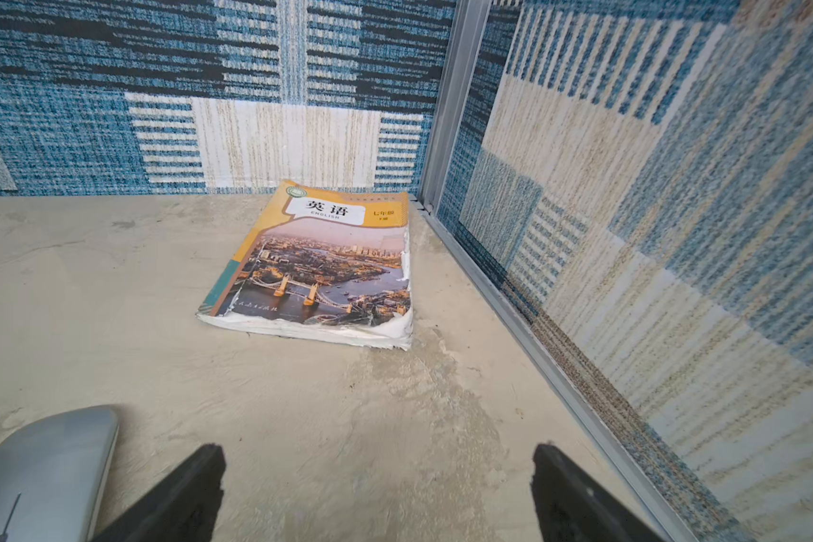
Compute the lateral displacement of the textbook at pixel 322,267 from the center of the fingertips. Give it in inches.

left 2.4 inches

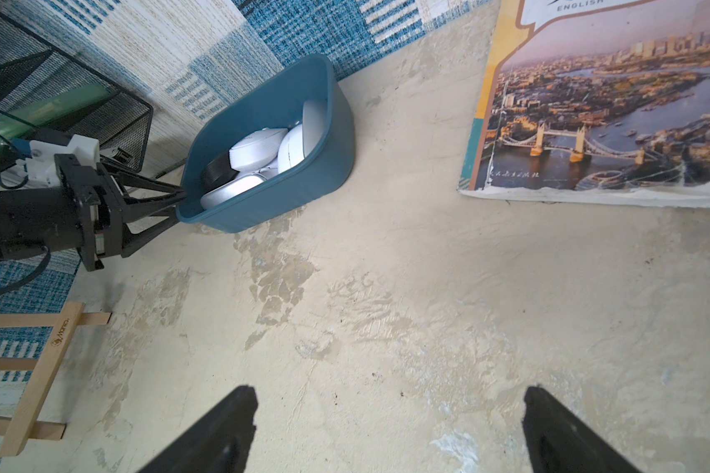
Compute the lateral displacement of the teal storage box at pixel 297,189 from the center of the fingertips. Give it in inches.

left 4.3 inches

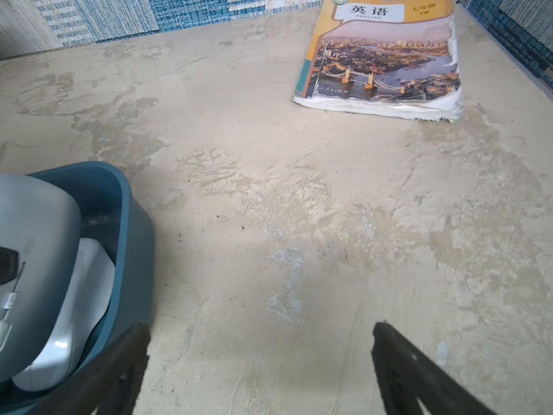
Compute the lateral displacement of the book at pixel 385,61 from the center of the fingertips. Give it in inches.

right 6.3 inches

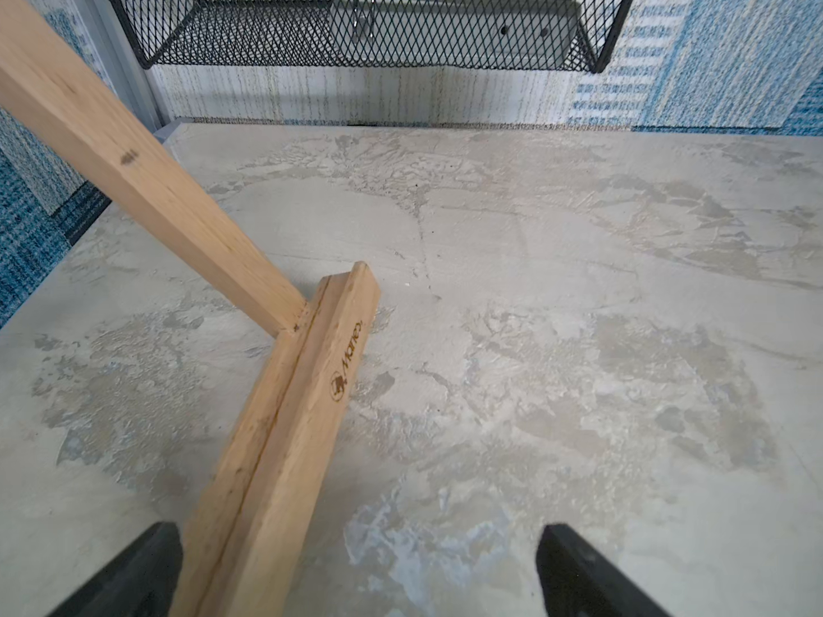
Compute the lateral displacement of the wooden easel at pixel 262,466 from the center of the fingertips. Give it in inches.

left 1.3 inches

